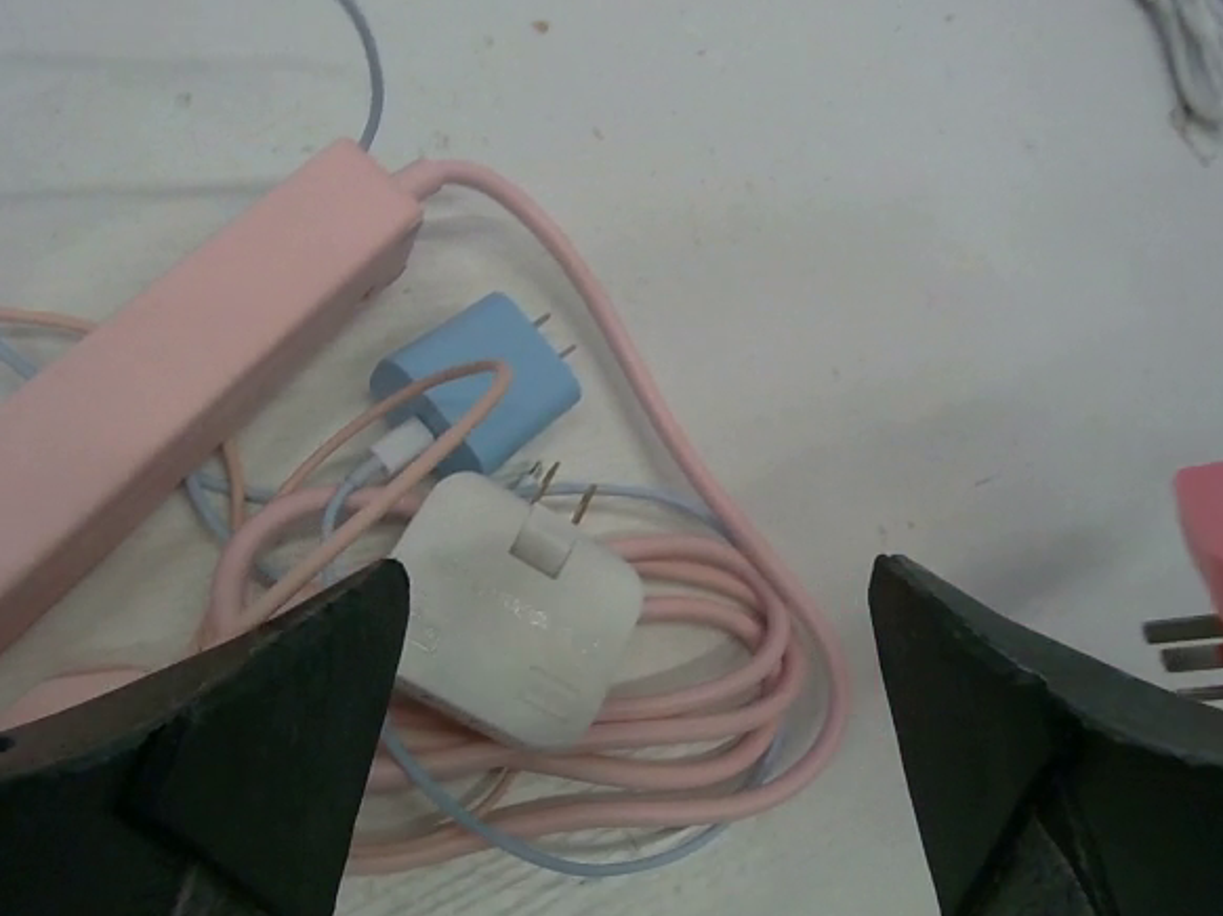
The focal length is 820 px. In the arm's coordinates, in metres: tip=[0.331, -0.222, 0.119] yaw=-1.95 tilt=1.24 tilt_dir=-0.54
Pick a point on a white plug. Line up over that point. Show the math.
White plug: at (526, 608)
Where the gripper would land: (532, 620)
Offset right in the image: about -0.001 m
Offset up in the image: about 0.004 m
Image right, in the arm's axes = (cos(yaw), sin(yaw)) = (cos(-1.95), sin(-1.95)) = (-0.370, -0.929)
Image up, in the arm's axes = (-sin(yaw), cos(yaw)) = (0.929, -0.370)
Move = offset right * image right + offset up * image up = -0.001 * (-0.370, -0.929) + 0.004 * (0.929, -0.370) = (0.004, -0.001) m
Target = tip + move = (0.331, -0.222) + (0.004, -0.001) = (0.335, -0.223) m
Distance to move = sqrt(0.004^2 + (-0.001)^2) = 0.004 m
Lined up before moving (within 0.02 m)? 0.004 < 0.02, so yes
